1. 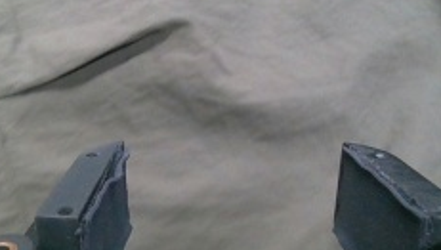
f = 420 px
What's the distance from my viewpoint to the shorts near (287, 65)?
About 0.170 metres

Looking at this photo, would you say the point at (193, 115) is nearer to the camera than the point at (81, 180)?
No

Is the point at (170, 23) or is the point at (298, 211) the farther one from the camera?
The point at (170, 23)

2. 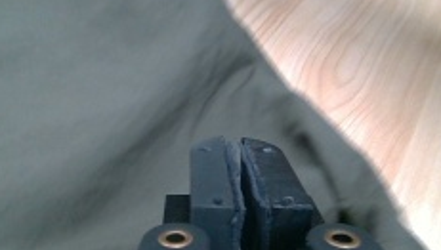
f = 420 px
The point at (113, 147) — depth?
About 0.171 metres

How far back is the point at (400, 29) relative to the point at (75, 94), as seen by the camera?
About 0.094 metres

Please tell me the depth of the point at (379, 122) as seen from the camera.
About 0.228 metres

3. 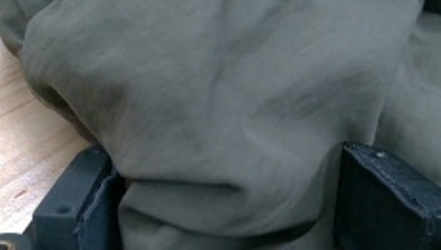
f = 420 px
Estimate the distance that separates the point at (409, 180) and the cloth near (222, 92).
About 0.040 metres

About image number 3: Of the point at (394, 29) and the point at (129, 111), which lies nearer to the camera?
The point at (129, 111)

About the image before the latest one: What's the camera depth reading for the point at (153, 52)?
About 0.207 metres

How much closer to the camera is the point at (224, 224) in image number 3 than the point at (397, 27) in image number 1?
0.110 metres

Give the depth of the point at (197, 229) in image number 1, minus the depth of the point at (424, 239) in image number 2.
-0.065 metres

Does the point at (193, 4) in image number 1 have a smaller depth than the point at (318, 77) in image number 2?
Yes

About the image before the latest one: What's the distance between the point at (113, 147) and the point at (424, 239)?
About 0.149 metres

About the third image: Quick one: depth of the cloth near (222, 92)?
About 0.086 metres

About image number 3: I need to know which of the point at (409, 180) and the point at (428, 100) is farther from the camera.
The point at (428, 100)

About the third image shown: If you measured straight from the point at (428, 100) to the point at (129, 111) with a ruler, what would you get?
About 0.085 metres

